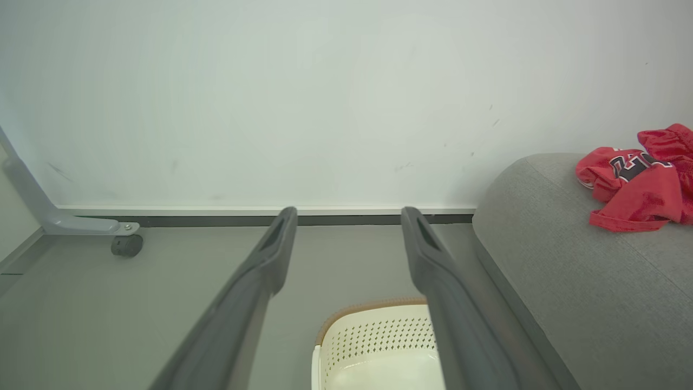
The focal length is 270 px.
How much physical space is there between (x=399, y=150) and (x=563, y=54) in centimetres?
42.9

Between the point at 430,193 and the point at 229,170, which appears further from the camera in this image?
the point at 430,193

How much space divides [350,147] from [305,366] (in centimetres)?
48.0

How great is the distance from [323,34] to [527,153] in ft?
2.06

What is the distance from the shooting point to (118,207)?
616mm

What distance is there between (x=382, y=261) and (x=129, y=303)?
0.58 metres

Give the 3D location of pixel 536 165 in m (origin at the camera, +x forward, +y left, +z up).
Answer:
(0.541, -0.396, 0.086)

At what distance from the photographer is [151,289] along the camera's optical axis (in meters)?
0.54

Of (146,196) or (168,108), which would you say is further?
(146,196)

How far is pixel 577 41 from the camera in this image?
55.6 cm

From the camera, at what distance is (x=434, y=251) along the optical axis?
0.09 m

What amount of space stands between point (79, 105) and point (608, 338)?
1.01 meters

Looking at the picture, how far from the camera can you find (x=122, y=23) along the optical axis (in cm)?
42.2

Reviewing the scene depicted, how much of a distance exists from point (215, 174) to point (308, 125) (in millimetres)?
254

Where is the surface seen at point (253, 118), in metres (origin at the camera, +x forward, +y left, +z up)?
(0.558, 0.207, 0.189)

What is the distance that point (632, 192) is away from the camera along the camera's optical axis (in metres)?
0.37

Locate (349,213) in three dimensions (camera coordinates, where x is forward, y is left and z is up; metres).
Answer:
(0.740, -0.002, -0.019)

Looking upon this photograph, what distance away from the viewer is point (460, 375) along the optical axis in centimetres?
6.2

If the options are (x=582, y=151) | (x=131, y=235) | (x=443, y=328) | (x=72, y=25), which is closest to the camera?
(x=443, y=328)

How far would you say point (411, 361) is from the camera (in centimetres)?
50.7

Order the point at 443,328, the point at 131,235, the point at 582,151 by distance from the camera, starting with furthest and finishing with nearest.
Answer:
1. the point at 582,151
2. the point at 131,235
3. the point at 443,328

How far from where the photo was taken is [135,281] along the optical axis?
1.806 ft

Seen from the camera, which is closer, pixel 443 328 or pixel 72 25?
pixel 443 328
